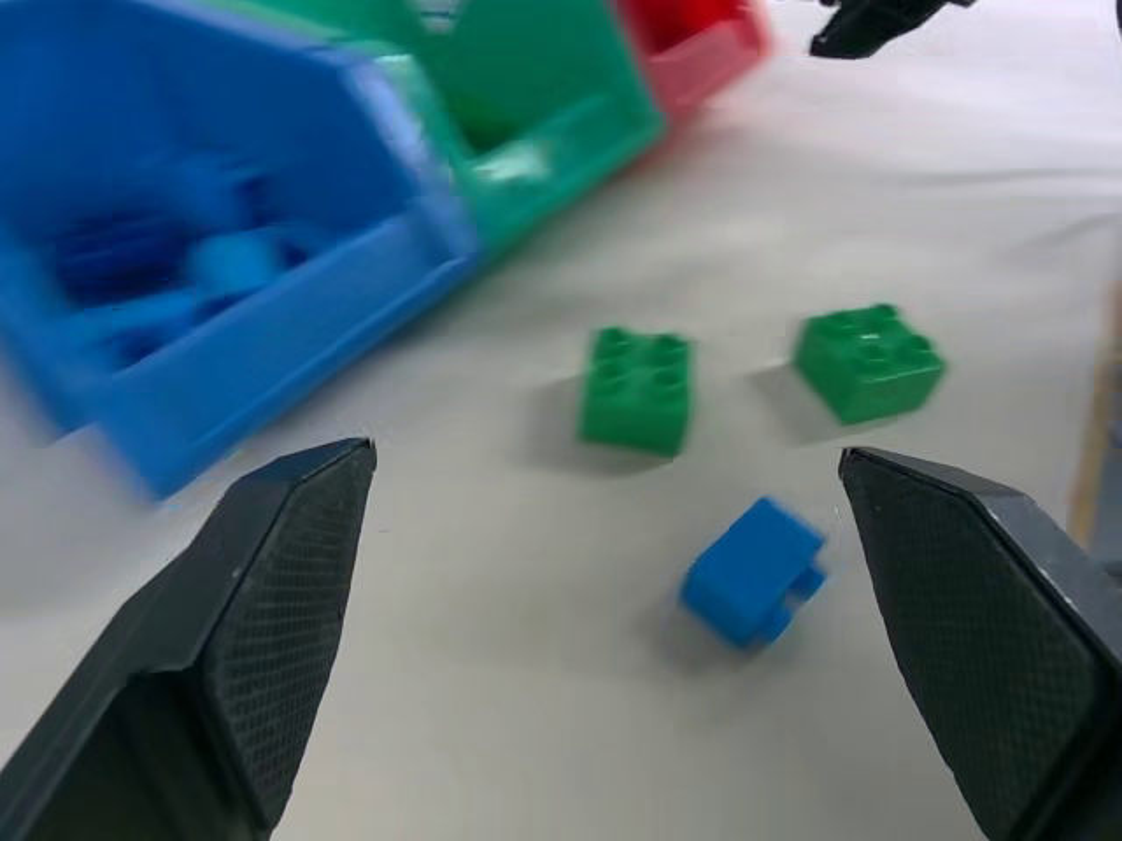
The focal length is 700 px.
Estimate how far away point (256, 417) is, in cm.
17.8
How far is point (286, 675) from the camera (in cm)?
7.0
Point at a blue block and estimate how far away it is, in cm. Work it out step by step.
Pixel: (752, 572)
Edges: (712, 627), (801, 521)
Apparent size = sqrt((801 - 712)^2 + (627 - 521)^2) = 138 px
Actual size ≈ 3.5 cm
Depth = focal length * actual size / apparent size = 700 * 3.5 / 138 = 17.8 cm
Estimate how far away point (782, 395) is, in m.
0.229
